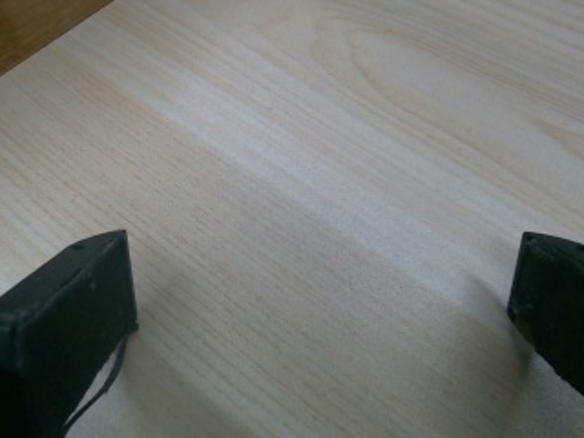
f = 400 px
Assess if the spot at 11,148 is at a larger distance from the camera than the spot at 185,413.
Yes
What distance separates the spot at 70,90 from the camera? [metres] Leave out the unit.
0.164
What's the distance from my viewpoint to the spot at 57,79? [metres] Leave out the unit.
0.166
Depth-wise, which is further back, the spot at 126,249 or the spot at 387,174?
spot at 387,174
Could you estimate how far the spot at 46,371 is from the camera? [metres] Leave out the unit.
0.062
